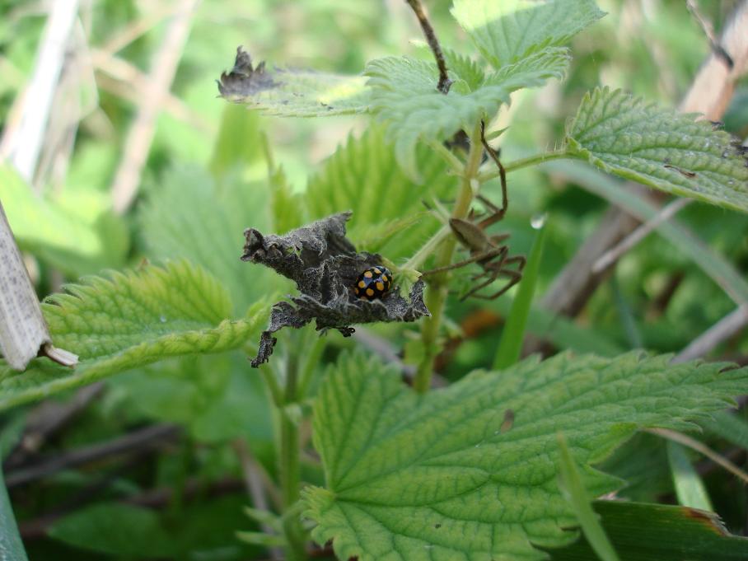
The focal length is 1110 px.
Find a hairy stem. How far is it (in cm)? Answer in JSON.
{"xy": [445, 261], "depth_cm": 13.5}
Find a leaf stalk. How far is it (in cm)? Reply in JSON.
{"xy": [525, 163], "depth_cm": 12.6}
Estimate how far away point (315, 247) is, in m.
0.119
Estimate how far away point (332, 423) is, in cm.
13.6
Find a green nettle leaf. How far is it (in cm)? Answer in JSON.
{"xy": [438, 109], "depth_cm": 11.2}
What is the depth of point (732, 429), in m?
0.143
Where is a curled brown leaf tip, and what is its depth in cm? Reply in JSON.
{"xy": [324, 281], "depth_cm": 12.0}
